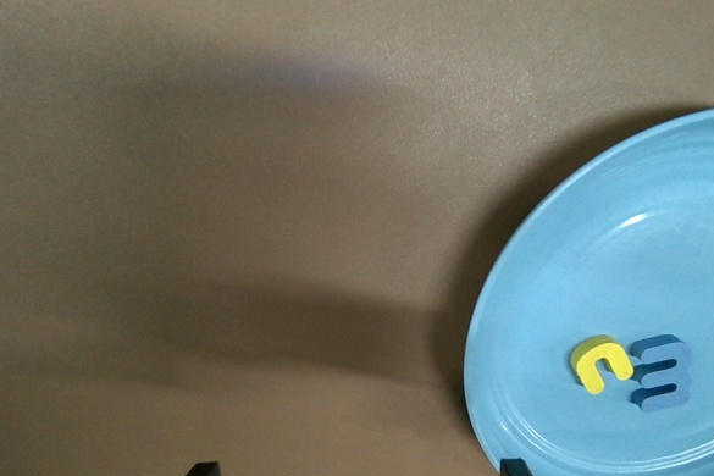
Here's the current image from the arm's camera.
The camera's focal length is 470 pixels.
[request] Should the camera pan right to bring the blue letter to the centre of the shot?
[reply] yes
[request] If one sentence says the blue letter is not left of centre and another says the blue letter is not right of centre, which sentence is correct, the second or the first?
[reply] the first
